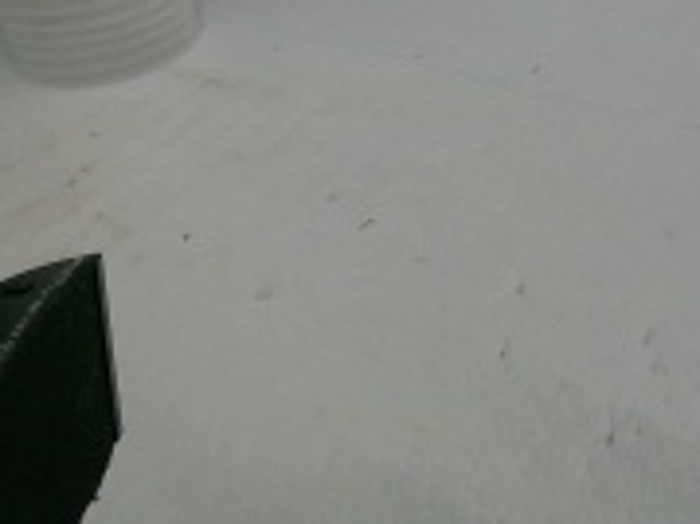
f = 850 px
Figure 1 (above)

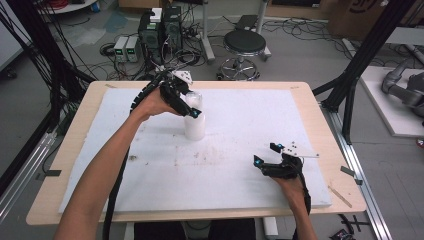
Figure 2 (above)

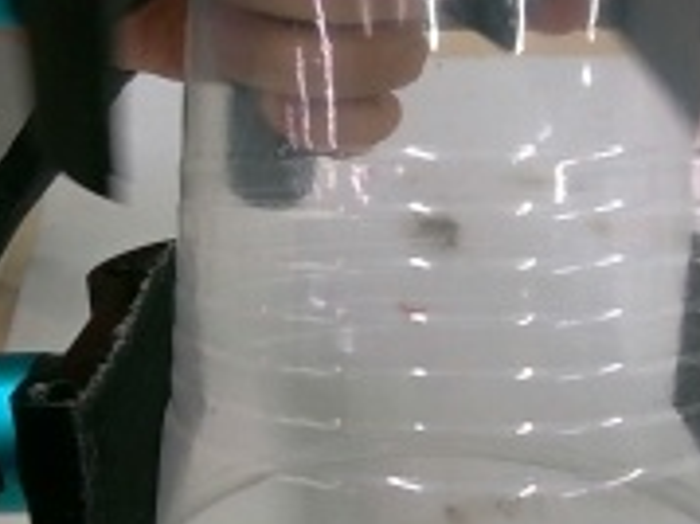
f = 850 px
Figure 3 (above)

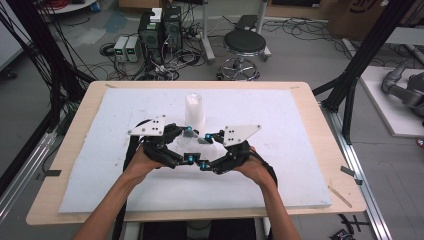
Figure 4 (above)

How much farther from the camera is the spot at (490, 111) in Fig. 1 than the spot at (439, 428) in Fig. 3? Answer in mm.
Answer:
163
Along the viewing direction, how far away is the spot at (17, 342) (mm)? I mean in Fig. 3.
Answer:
300
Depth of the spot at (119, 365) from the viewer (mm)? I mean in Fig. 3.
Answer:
79
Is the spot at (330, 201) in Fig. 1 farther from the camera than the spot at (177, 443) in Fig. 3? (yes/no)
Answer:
yes
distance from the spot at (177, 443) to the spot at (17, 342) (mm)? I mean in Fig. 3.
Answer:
235
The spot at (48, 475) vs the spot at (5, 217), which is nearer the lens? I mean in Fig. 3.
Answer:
spot at (48, 475)
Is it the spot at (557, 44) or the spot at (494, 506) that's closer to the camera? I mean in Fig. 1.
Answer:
spot at (494, 506)
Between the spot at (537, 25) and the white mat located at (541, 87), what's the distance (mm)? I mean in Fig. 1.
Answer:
42
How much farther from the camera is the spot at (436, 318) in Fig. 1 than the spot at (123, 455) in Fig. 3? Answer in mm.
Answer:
99
